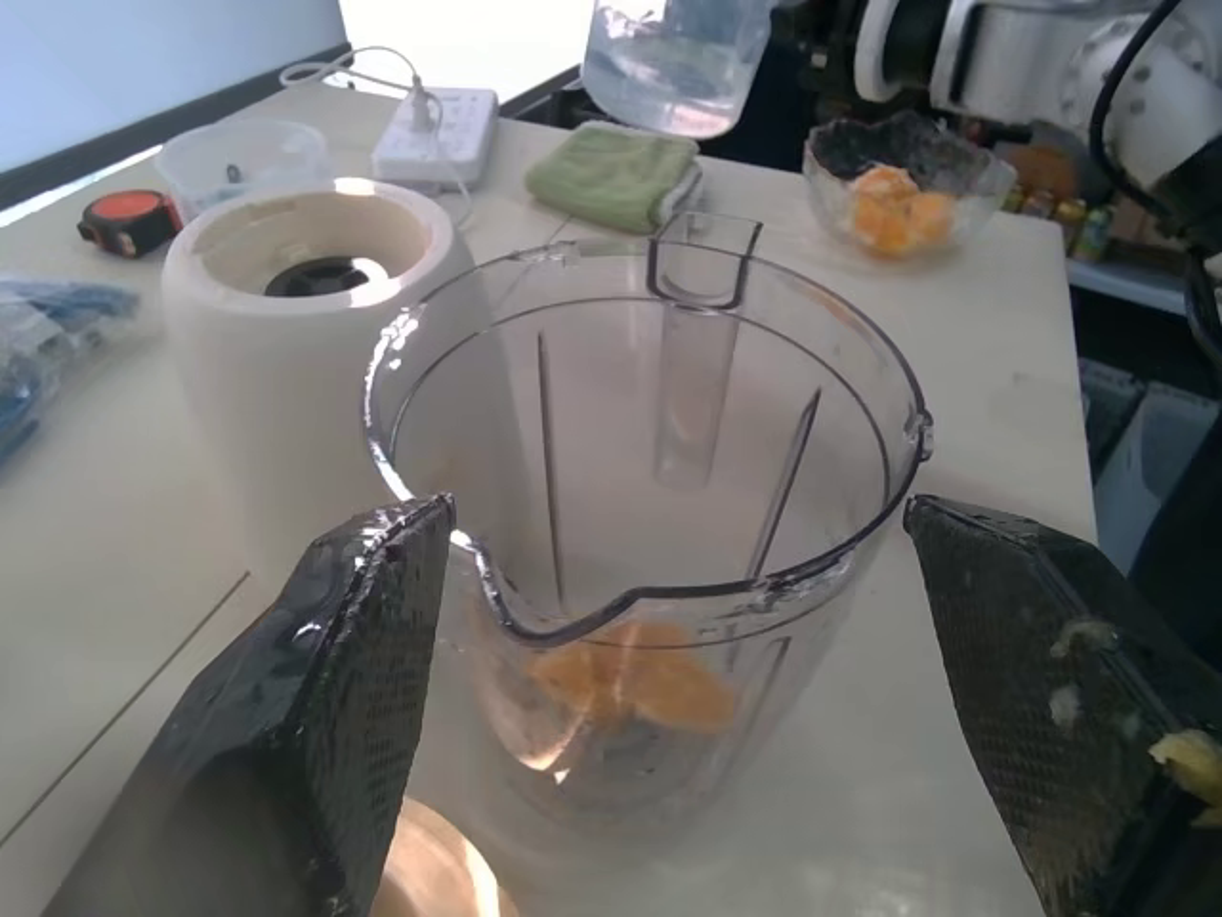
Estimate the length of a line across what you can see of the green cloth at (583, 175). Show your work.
Physical span ≈ 12.4 cm
Edges: (533, 168), (672, 188)
Apparent span = √((672 - 533)² + (188 - 168)²) = 140 px
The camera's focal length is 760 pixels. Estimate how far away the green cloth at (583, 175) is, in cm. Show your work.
Depth = focal length × physical span / apparent span = 760 × 12.4 / 140 = 67.3 cm
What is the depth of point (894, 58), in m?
0.34
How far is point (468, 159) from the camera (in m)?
0.64
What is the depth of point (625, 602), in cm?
13.3
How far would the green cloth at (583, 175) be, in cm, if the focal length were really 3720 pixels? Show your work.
Depth = focal length × physical span / apparent span = 3720 × 12.4 / 140 = 329.5 cm
